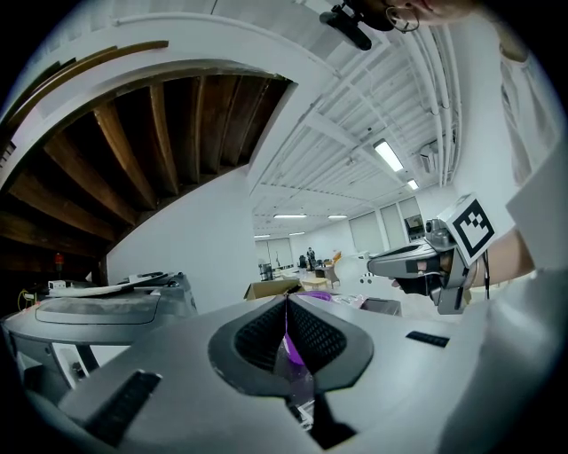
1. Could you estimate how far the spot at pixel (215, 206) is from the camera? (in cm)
158 cm.
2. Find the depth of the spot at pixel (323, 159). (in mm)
2191 mm.
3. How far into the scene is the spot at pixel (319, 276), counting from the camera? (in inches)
189 in.
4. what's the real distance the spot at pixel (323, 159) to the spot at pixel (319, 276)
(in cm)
408 cm.
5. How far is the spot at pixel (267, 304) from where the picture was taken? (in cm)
9 cm.
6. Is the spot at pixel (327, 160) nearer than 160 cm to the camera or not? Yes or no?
No.
